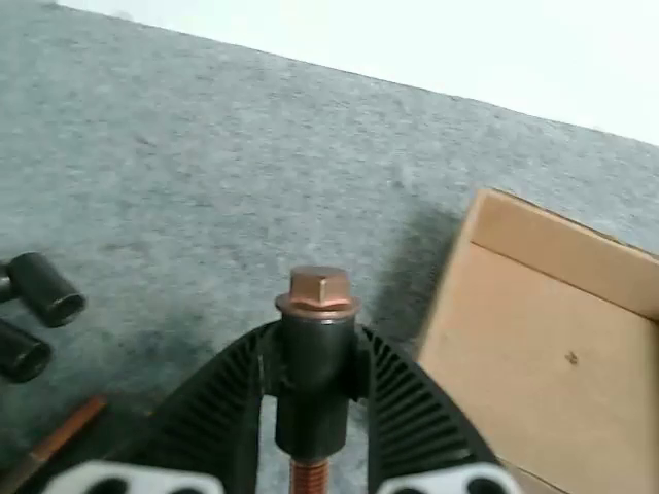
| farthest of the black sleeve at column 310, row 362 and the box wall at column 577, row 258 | The box wall. |
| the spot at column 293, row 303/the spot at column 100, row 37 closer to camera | The spot at column 293, row 303. |
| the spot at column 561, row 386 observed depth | 0.23 m. |
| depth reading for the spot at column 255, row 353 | 0.11 m. |
